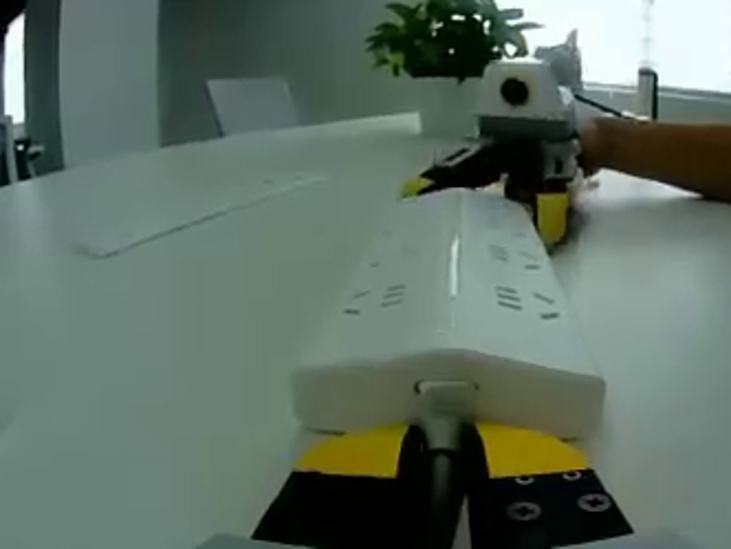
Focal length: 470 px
Q: Camera-to-point at 346,175 range?
Options: 53.9 cm | 107.8 cm
A: 53.9 cm
Q: depth from camera for the point at 586,124
Options: 39.8 cm | 70.6 cm
A: 39.8 cm
Q: If I'm looking through this camera, how far away is the point at 379,389?
Options: 3.0 cm | 5.9 cm | 11.6 cm
A: 11.6 cm
Q: Next: the point at 553,25 or the point at 201,153, which is closer to the camera?
Options: the point at 553,25 | the point at 201,153
A: the point at 201,153
Q: The point at 60,318 from the point at 201,153, distance?
Options: 109.0 cm | 64.7 cm
A: 64.7 cm
Q: please estimate depth for the point at 60,318
Options: 20.9 cm | 10.6 cm
A: 20.9 cm
Q: Where along the depth axis is the point at 624,433, counting from the camera?
Options: 2.9 cm | 12.3 cm | 6.0 cm | 25.3 cm
A: 12.3 cm
Q: I'm wondering how far the point at 624,433 is from the point at 586,124.
Options: 36.3 cm | 64.8 cm | 11.4 cm | 20.3 cm
A: 36.3 cm
